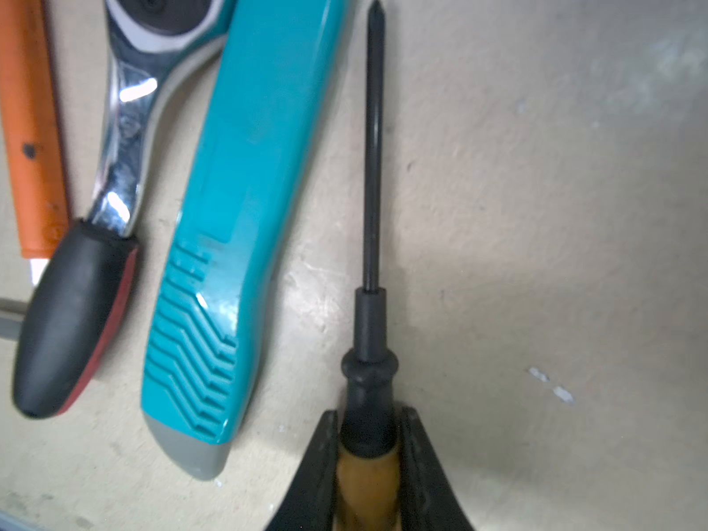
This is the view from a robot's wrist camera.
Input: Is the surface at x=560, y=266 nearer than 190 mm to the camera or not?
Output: Yes
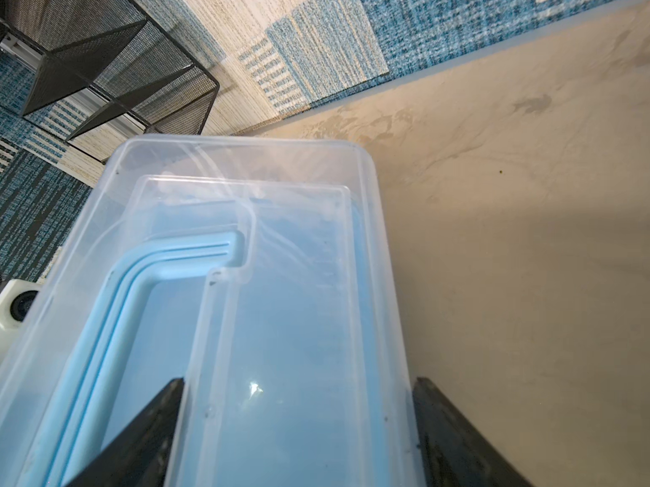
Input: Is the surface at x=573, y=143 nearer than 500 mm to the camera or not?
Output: Yes
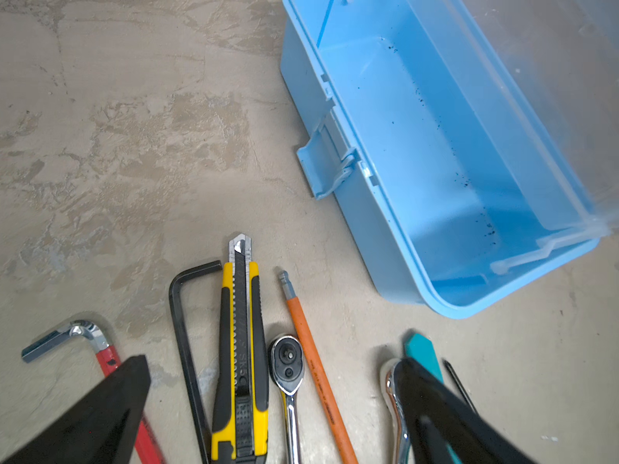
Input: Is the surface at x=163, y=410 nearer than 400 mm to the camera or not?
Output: Yes
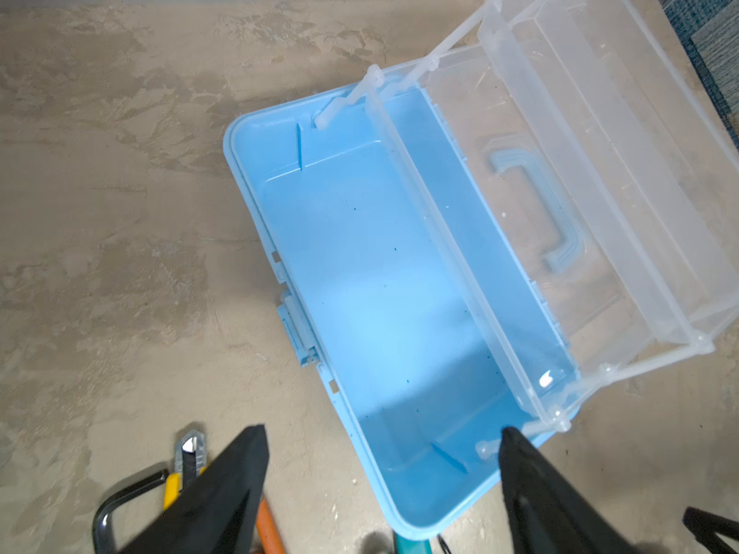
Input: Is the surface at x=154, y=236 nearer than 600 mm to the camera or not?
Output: Yes
